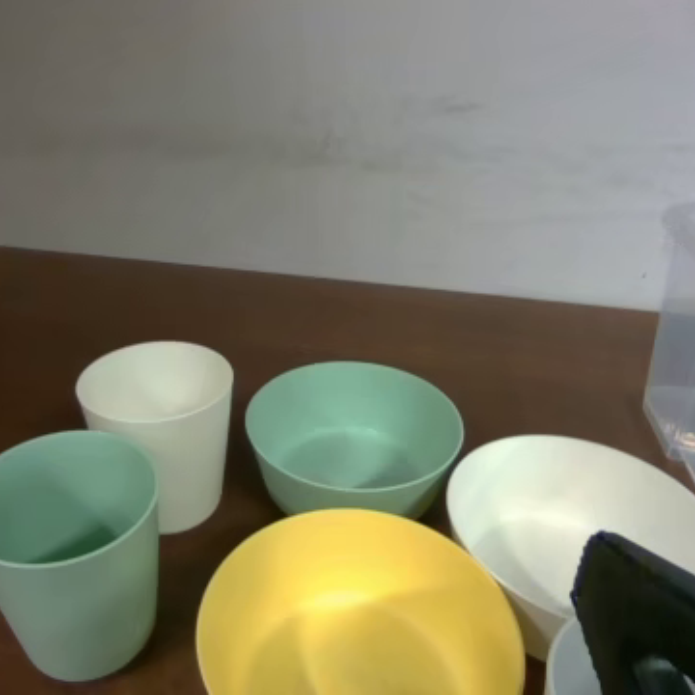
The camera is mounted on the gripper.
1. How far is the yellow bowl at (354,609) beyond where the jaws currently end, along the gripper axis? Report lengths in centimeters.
13.5cm.
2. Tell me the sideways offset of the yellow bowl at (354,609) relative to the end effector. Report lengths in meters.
Right 0.032m.
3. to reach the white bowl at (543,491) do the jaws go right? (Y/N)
Y.
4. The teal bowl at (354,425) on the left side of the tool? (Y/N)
N.
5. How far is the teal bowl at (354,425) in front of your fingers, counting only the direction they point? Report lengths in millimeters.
275mm.
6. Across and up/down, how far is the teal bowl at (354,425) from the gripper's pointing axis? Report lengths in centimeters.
Right 4.4cm and down 15.2cm.
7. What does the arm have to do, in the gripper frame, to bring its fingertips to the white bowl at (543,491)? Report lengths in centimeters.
Right 14.1cm, down 14.7cm and forward 20.2cm.
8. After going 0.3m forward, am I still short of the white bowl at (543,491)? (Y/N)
N.
